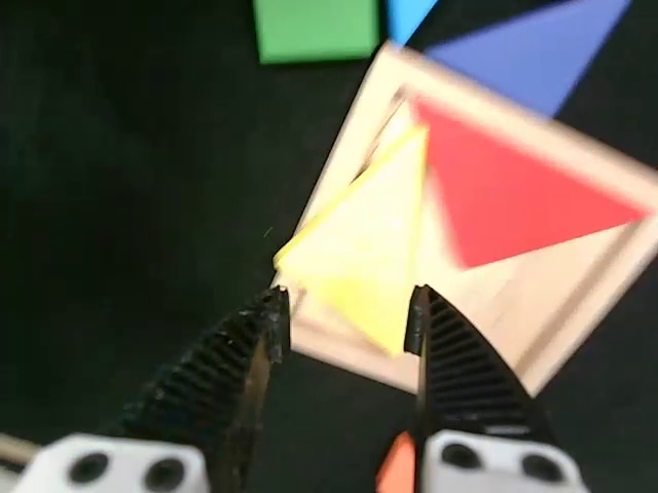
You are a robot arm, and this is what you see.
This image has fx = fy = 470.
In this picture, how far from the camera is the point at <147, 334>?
I'd say 19.9 cm.
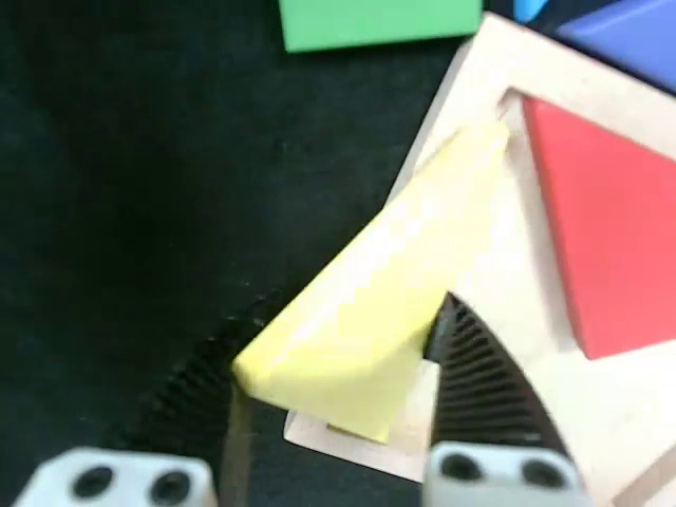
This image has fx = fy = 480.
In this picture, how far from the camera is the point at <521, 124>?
I'd say 10.2 cm.
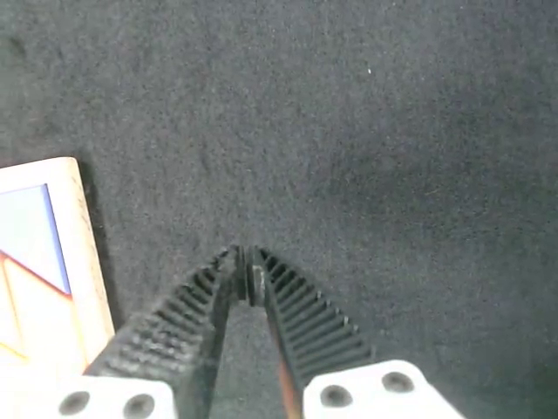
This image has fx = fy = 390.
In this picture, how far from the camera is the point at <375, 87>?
I'd say 16.4 cm.
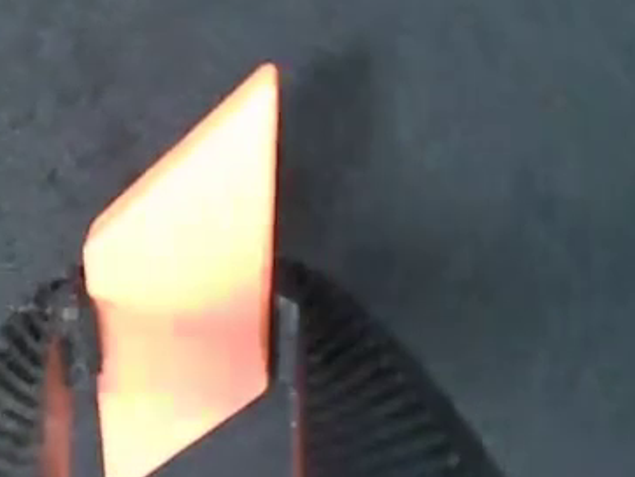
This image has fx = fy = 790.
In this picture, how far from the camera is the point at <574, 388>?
I'd say 15.7 cm.
